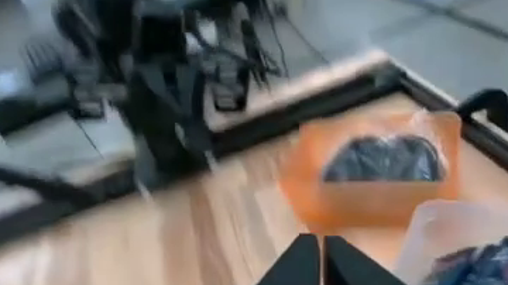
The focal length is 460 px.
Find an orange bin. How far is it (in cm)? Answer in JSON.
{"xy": [335, 206], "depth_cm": 49.4}
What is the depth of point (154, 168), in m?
0.683
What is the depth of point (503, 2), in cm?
316.7
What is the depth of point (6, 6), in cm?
472.0
